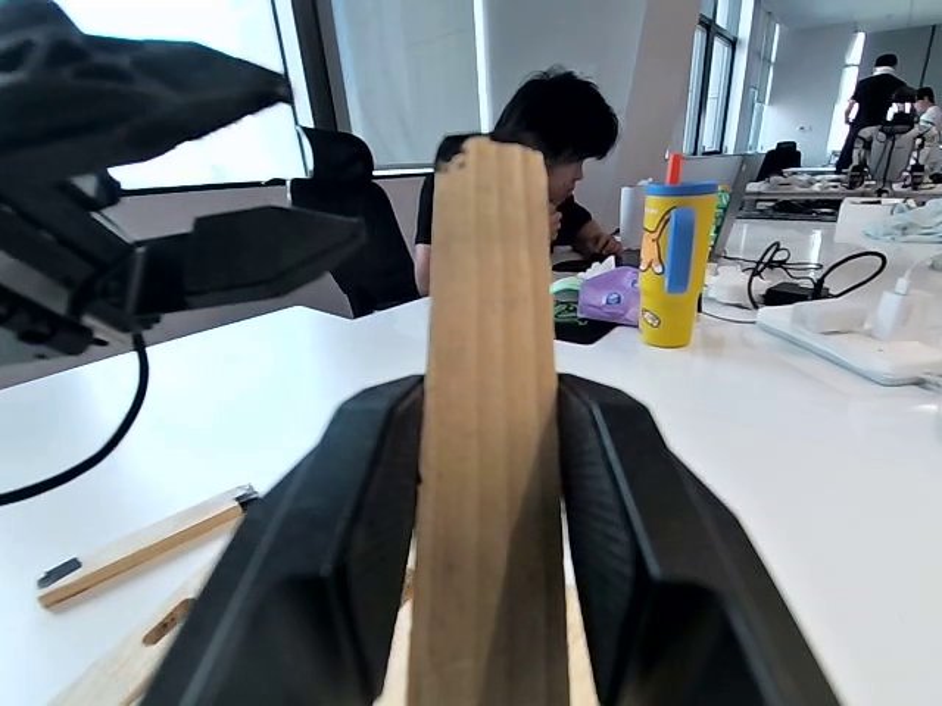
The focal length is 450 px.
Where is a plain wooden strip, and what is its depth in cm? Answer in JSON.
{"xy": [489, 628], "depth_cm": 7.5}
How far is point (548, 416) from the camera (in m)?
0.09
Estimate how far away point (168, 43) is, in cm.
11.7
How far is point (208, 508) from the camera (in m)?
0.34
